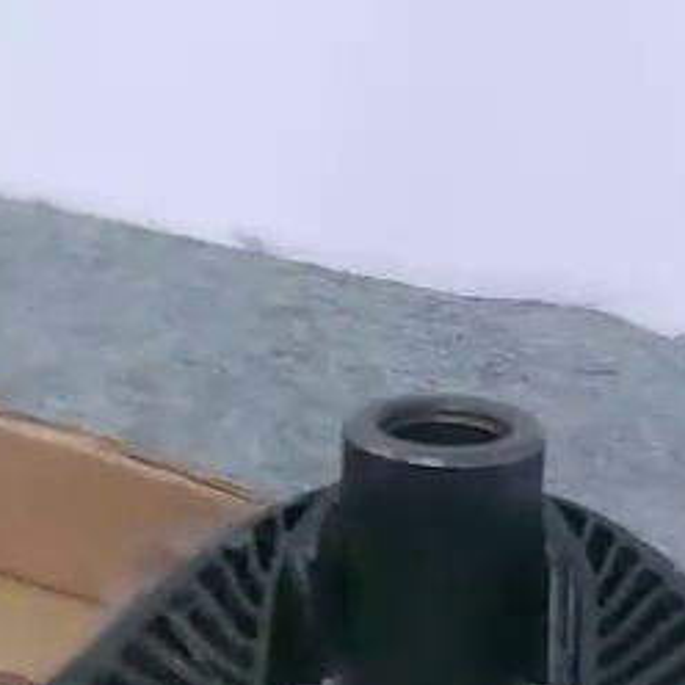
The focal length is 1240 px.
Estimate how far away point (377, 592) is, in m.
0.110
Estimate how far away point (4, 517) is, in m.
0.267
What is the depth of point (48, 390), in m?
0.331
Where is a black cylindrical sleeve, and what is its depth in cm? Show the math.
Position in the image: (437, 515)
Edges: (316, 607), (548, 607)
Apparent size = 548 - 316 = 232 px
Physical size ≈ 2.1 cm
Distance = focal length * physical size / apparent size = 1240 * 2.1 / 232 = 11.2 cm
